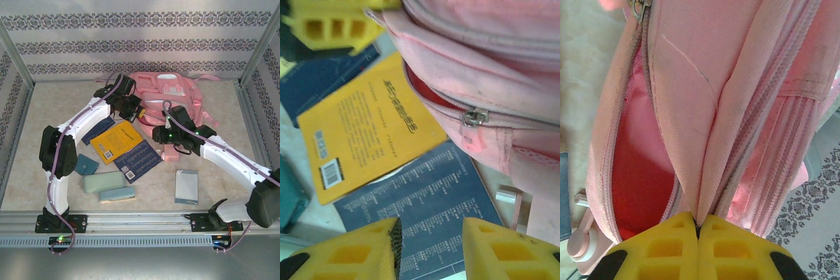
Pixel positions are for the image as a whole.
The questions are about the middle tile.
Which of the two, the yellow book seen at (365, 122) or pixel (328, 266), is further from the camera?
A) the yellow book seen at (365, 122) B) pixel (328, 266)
A
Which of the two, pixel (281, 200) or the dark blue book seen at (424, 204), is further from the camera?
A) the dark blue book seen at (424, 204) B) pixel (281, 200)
B
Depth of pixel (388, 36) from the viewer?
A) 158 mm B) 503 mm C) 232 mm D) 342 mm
D
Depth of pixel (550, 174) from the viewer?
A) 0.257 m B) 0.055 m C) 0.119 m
C
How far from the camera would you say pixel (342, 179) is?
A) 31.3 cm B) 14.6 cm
A
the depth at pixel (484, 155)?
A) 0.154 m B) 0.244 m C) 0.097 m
A
